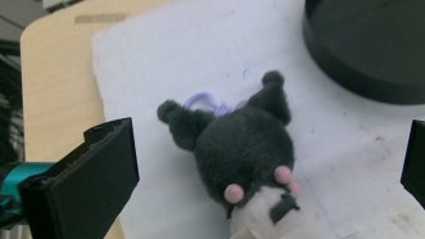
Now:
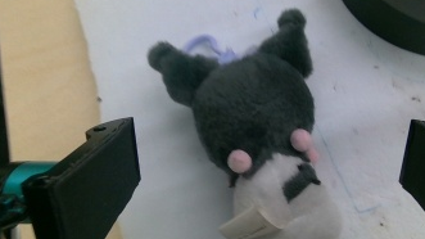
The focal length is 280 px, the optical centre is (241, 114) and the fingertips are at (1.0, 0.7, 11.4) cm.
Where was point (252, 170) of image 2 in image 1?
[244, 200]
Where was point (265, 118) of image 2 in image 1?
[253, 158]
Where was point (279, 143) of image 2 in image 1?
[265, 177]
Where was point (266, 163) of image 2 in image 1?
[255, 194]
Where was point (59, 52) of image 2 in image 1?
[77, 110]
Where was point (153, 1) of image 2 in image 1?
[159, 67]
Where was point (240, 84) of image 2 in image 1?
[232, 131]
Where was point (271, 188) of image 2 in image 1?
[260, 214]
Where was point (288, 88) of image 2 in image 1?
[271, 133]
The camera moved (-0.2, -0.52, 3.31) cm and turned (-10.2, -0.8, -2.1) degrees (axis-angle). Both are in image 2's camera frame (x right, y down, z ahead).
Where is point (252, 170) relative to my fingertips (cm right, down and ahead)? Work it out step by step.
Same point in image 1: (244, 200)
Lens distortion: small
With the camera's turn undone = (244, 200) rotated by (10.2, 0.8, 2.1) degrees = (246, 148)
Shift in y = 148 - 170 = -22 px
Pixels from centre = 148 - 114 = 34 px
Depth = (focal length * move down - pixels from centre * move ahead) / shift = (280 * (-0.52) - 34 * 3.31) / (-22) = (-145.6 - 112.54) / (-22) = -258.14 / (-22) = 11.7 cm
Right of the camera = (x - centre x) * depth / focal length = (252 - 241) * 11.7 / 280 = 0.5 cm
Down from the camera = (y - centre y) * depth / focal length = (170 - 114) * 11.7 / 280 = 2.3 cm
From the fingertips = (right, down, depth) - fingertips = (0.5, 2.3, 11.7) - (1.0, 0.7, 11.4) = (-0.5, 1.6, 0.3) cm
Between the fingers? maybe
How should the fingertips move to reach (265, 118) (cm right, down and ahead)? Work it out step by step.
Same point in image 1: (253, 158)
Lens distortion: small
With the camera's turn undone = (253, 158) rotated by (10.2, 0.8, 2.1) degrees = (256, 108)
Shift in y = 108 - 118 = -10 px
Pixels from centre = 108 - 114 = -6 px
Depth = (focal length * move down - pixels from centre * move ahead) / shift = (280 * (-0.52) - (-6) * 3.31) / (-10) = (-145.6 - (-19.86)) / (-10) = -125.74 / (-10) = 12.6 cm
Right of the camera = (x - centre x) * depth / focal length = (265 - 241) * 12.6 / 280 = 1.1 cm
Down from the camera = (y - centre y) * depth / focal length = (118 - 114) * 12.6 / 280 = 0.2 cm
From the fingertips = (right, down, depth) - fingertips = (1.1, 0.2, 12.6) - (1.0, 0.7, 11.4) = (0.1, -0.5, 1.2) cm
Between the fingers? maybe
